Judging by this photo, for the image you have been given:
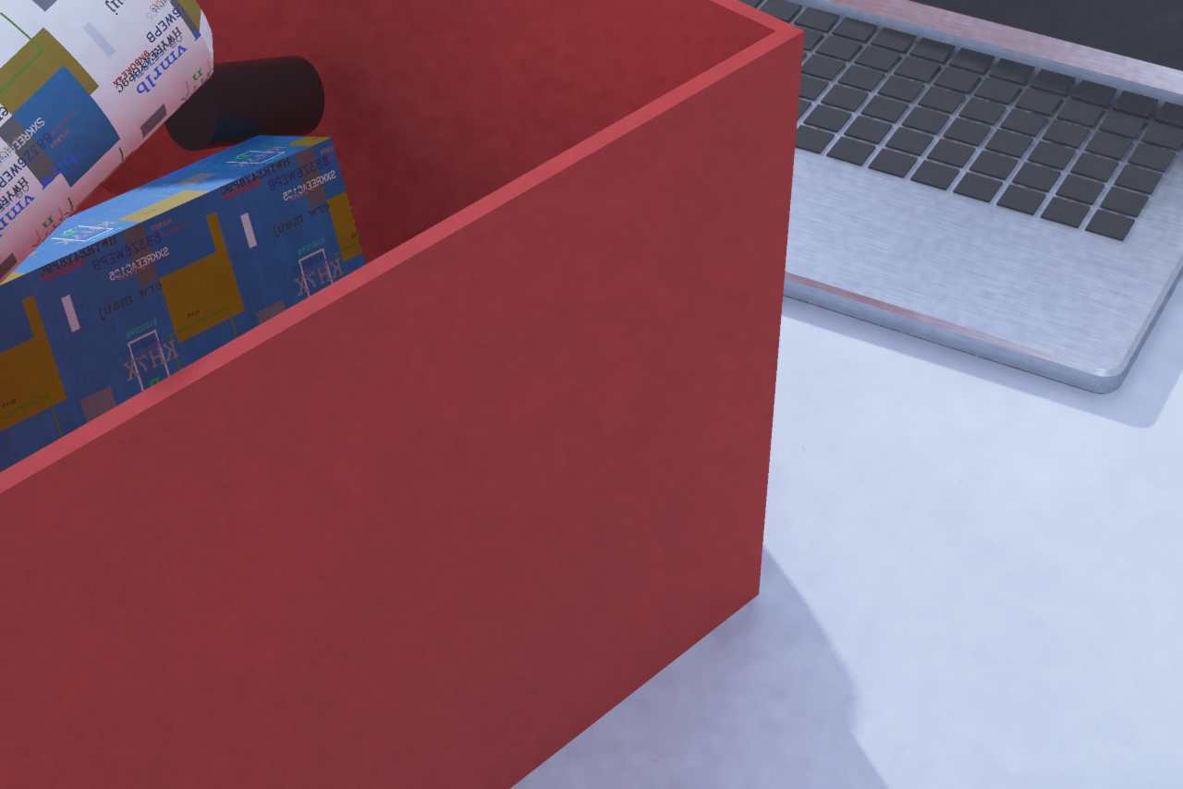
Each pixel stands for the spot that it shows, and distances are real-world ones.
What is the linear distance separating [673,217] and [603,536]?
0.106 metres

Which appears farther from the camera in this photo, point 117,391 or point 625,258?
point 117,391

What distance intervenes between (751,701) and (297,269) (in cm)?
20.3

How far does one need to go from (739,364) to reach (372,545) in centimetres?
15.3

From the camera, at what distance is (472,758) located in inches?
27.45

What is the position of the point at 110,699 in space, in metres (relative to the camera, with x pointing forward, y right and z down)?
(0.556, -0.115, 0.073)

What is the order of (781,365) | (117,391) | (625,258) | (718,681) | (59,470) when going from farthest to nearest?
(781,365), (718,681), (117,391), (625,258), (59,470)

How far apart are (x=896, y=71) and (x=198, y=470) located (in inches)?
22.28

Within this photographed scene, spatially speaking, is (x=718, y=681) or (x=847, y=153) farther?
(x=847, y=153)

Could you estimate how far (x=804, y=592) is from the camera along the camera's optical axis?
79.3cm

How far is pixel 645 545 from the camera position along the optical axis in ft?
2.355

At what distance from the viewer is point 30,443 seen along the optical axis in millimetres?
678

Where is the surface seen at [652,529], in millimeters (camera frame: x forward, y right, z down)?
(717, 19, 42)

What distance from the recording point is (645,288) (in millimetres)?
652

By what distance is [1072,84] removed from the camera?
1030 mm

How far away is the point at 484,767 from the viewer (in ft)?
2.313

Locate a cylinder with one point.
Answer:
(250, 103)

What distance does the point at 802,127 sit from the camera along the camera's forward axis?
998 millimetres
